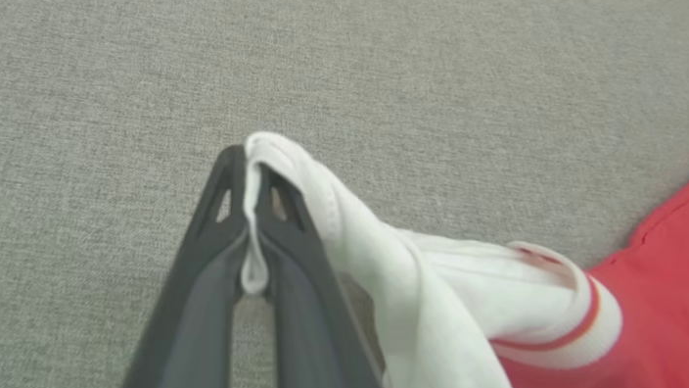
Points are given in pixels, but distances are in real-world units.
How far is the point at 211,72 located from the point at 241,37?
0.03m

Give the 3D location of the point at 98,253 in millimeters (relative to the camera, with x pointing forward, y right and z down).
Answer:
(144, -78, 20)

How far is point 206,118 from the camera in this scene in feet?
0.60

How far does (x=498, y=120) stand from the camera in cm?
23.7

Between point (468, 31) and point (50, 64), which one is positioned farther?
point (468, 31)

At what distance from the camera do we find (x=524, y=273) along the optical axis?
13.9 cm

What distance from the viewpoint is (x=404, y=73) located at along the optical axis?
23.3 cm

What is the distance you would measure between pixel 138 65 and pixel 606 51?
0.26 meters

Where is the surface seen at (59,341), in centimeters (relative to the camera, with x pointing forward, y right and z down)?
(13.1, -8.2, 4.4)

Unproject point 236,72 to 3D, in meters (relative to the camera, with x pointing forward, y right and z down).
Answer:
(0.199, -0.046, -0.053)

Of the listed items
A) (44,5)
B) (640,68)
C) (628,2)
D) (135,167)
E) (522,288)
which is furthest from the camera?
(628,2)

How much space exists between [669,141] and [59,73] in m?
0.29

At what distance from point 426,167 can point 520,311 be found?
85mm

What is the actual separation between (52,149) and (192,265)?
0.12 m

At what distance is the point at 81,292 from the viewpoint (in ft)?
0.45

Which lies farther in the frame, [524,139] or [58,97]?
[524,139]

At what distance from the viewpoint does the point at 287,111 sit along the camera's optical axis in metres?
0.20

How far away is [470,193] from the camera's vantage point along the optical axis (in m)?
0.21

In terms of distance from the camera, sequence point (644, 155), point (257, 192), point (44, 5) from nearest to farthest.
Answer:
point (257, 192) → point (44, 5) → point (644, 155)

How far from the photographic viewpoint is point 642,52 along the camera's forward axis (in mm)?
316

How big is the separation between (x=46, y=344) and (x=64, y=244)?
30 mm

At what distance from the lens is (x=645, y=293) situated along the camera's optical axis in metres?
0.20
